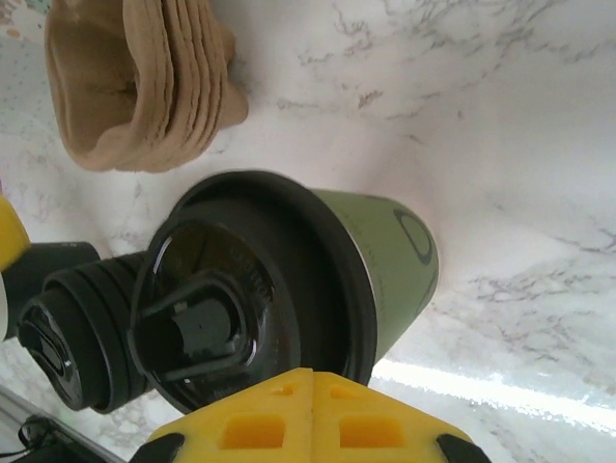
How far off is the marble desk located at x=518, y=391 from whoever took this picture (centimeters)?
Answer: roughly 18.6 cm
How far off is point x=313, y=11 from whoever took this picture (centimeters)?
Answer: roughly 22.7 cm
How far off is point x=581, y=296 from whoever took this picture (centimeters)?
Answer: roughly 16.7 cm
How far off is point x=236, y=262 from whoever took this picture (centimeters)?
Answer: roughly 11.2 cm
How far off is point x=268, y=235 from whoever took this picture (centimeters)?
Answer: roughly 10.6 cm
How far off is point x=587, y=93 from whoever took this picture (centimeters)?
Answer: roughly 15.9 cm
